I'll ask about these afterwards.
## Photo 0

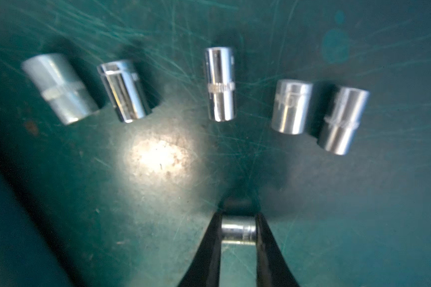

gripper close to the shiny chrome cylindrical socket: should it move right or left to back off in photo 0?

right

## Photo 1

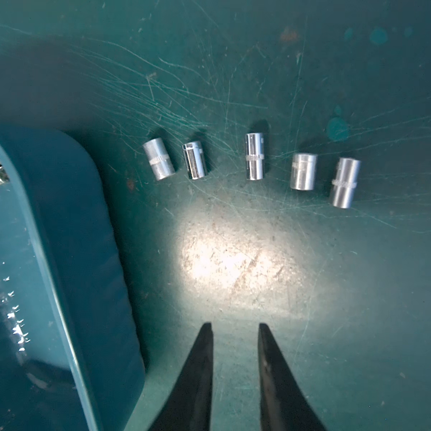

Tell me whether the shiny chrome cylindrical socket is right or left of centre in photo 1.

right

